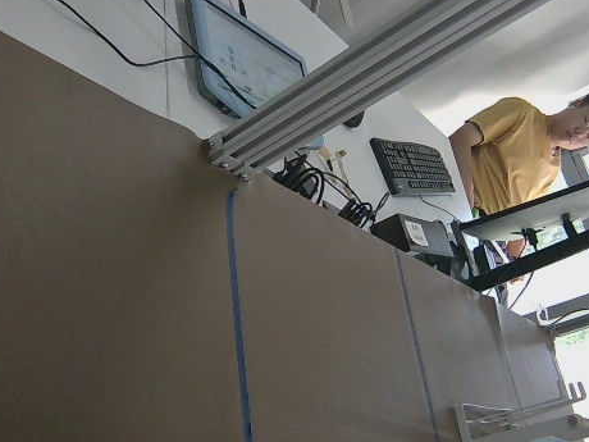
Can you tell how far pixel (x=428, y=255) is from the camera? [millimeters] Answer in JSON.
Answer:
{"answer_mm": 1220}
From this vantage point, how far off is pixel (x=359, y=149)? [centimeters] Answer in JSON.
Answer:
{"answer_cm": 131.0}
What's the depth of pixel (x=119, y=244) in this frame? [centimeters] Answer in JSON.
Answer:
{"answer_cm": 52.6}
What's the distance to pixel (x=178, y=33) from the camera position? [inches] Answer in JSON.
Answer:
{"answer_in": 36.2}
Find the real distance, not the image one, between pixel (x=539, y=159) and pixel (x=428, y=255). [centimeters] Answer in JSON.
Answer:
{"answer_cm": 134.2}
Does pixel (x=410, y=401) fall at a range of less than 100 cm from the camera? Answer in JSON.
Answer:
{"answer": true}
